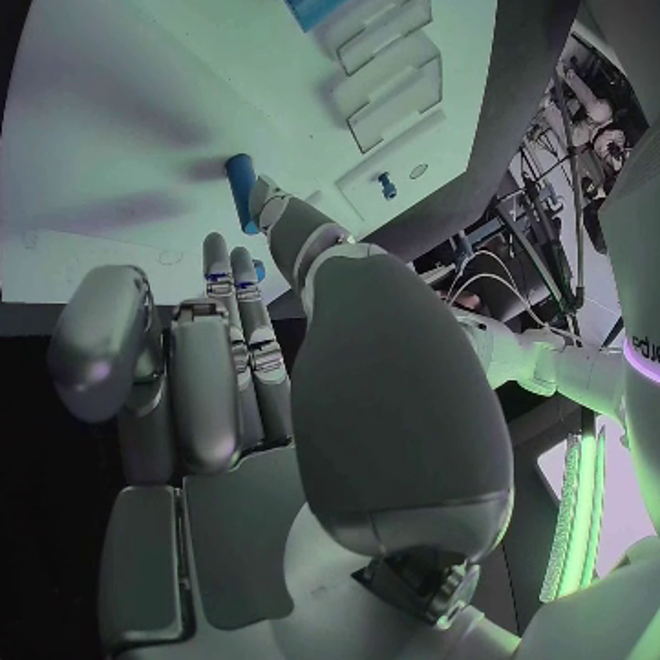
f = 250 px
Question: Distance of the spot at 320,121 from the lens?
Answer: Approximately 138 millimetres.

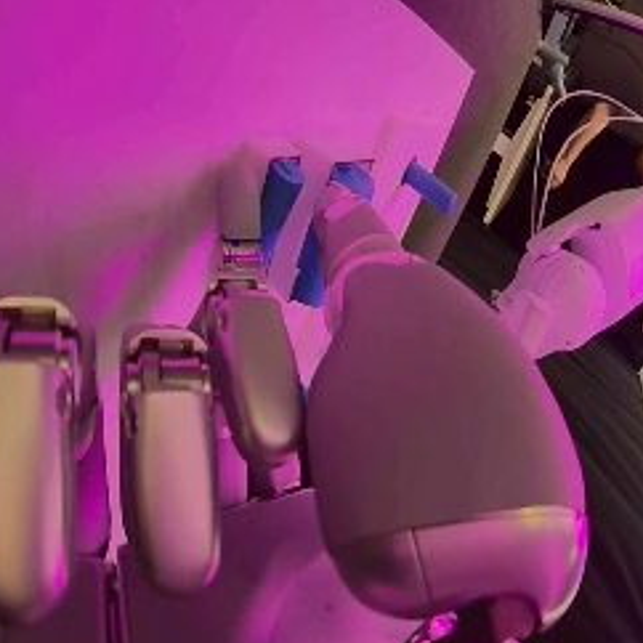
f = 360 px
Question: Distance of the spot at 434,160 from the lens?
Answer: Approximately 319 millimetres.

